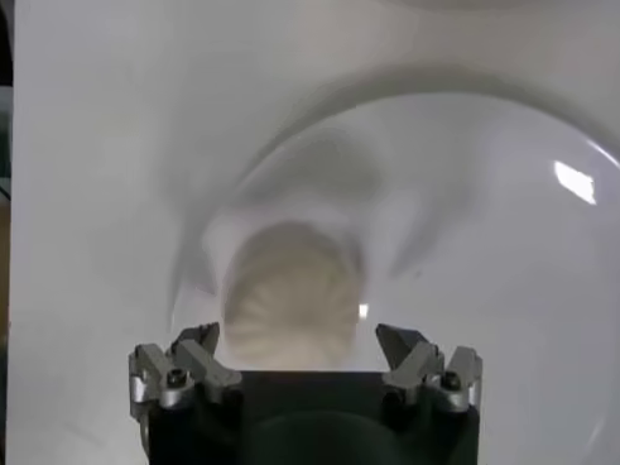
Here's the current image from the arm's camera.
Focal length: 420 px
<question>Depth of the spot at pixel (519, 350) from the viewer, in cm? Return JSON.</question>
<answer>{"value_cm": 27.2}</answer>
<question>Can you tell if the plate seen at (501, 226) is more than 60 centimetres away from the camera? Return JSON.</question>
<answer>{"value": false}</answer>
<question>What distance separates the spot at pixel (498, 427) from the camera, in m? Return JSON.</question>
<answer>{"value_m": 0.275}</answer>
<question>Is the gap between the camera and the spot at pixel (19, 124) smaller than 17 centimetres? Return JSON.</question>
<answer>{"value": false}</answer>
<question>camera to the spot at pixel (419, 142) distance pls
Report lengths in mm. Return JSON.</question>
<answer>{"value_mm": 248}</answer>
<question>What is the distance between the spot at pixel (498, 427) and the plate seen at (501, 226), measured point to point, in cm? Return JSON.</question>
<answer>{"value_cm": 13.0}</answer>
